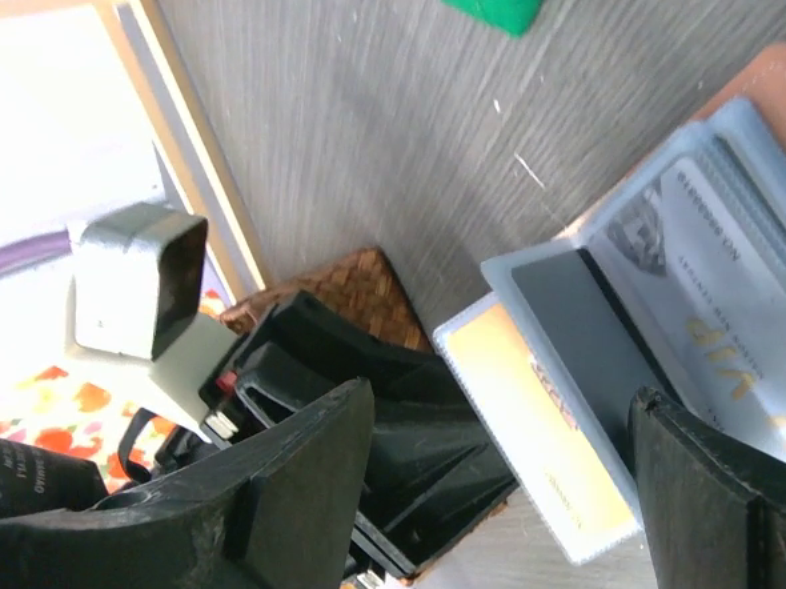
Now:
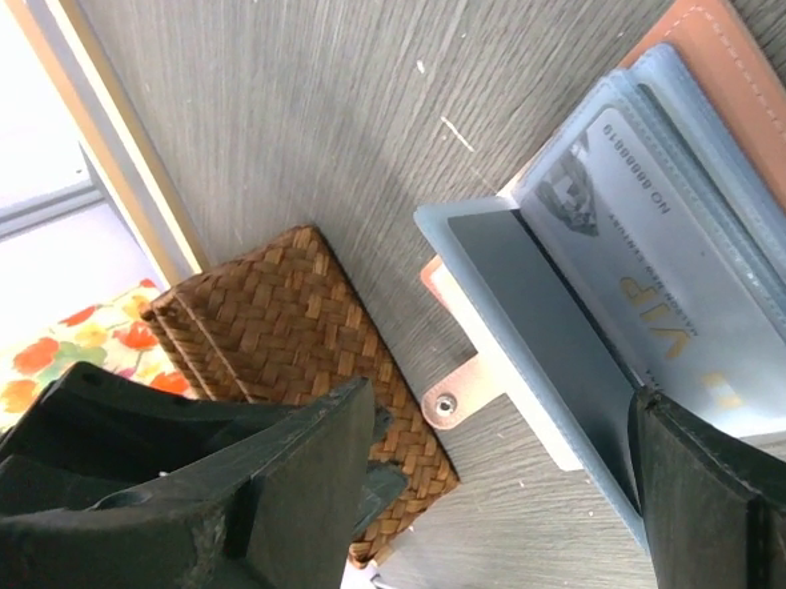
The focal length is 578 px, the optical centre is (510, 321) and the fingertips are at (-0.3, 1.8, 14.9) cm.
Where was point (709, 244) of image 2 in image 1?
[779, 291]
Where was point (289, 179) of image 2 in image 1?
[358, 203]
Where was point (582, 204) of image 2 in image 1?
[652, 246]
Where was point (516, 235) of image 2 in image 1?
[579, 274]
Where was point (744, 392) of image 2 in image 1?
out of view
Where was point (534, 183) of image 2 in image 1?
[604, 222]
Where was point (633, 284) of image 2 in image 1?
[700, 325]
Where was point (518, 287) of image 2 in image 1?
[574, 324]
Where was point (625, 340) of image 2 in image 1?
[687, 379]
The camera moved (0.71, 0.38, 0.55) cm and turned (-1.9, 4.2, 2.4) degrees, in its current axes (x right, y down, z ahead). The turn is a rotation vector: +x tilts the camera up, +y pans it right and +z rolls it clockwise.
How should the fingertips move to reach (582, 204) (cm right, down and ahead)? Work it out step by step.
In image 1: (652, 246)
Lens distortion: small
Without the rotation = (652, 246) rotated by (1.9, -4.2, -2.4) degrees = (605, 223)
Shift in x = 605 - 582 = 23 px
Pixels from centre = 605 - 510 = 95 px
Depth = (focal length * move right - pixels from centre * move ahead) / shift = (578 * 0.71 - 95 * 0.55) / 23 = (410.38 - 52.25) / 23 = 358.13 / 23 = 15.6 cm
Right of the camera = (x - centre x) * depth / focal length = (582 - 510) * 15.6 / 578 = 1.9 cm
Down from the camera = (y - centre y) * depth / focal length = (204 - 321) * 15.6 / 578 = -3.2 cm
From the fingertips = (right, down, depth) - fingertips = (1.9, -3.2, 15.6) - (-0.3, 1.8, 14.9) = (2.2, -5.0, 0.7) cm
Between the fingers? no
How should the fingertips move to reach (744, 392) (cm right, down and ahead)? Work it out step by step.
In image 1: out of view, so can't triangulate
Estimated depth ~ 14.5 cm
Right of the camera = (x - centre x) * depth / focal length = (744 - 510) * 14.5 / 578 = 5.9 cm
Down from the camera = (y - centre y) * depth / focal length = (392 - 321) * 14.5 / 578 = 1.8 cm
From the fingertips = (right, down, depth) - fingertips = (5.9, 1.8, 14.5) - (-0.3, 1.8, 14.9) = (6.2, 0.0, -0.4) cm
Between the fingers? no
